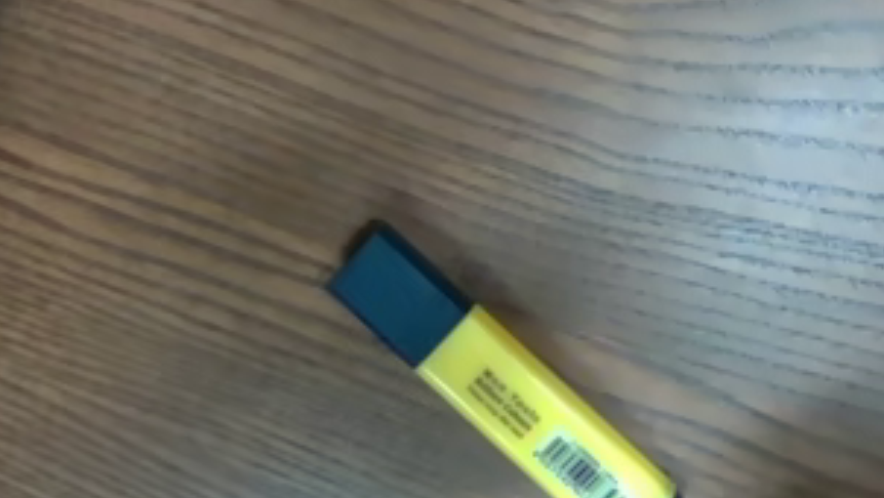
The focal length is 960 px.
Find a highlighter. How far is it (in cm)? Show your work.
Position in the image: (504, 391)
Endpoints: (477, 426), (537, 362)
Apparent size = sqrt((537 - 477)**2 + (426 - 362)**2) = 88 px
Actual size ~ 2.3 cm
Distance = focal length * actual size / apparent size = 960 * 2.3 / 88 = 25.1 cm
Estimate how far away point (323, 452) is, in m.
0.276
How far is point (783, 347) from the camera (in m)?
0.260
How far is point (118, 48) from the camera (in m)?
0.266
